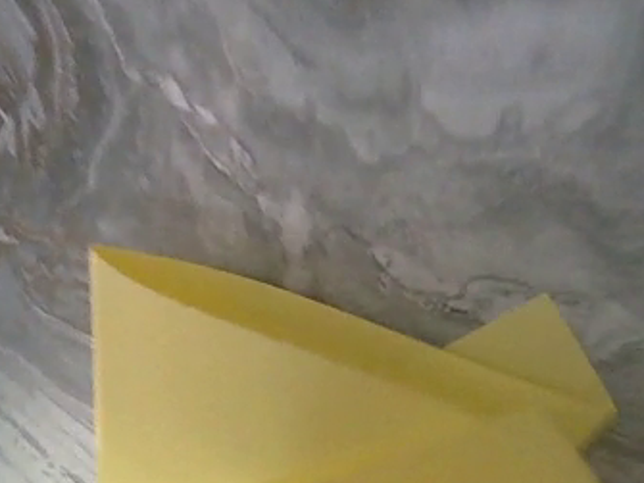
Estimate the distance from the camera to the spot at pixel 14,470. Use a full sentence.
The camera is separated from the spot at pixel 14,470 by 17.8 cm.
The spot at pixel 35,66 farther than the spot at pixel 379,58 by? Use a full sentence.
The spot at pixel 35,66 sits deeper in the scene than the spot at pixel 379,58, by 4.5 cm.
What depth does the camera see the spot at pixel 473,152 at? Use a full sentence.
The spot at pixel 473,152 sits 9.4 cm from the camera.
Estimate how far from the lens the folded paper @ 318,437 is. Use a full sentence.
Measured from the camera, the folded paper @ 318,437 is 11.4 cm away.
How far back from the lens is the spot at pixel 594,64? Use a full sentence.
The scene depth at the spot at pixel 594,64 is 8.5 cm.
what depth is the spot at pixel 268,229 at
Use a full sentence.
As far as I can tell, the spot at pixel 268,229 is 11.5 cm from the camera.
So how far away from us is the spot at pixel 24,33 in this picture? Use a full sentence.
Along the camera's viewing axis, the spot at pixel 24,33 is 14.6 cm out.
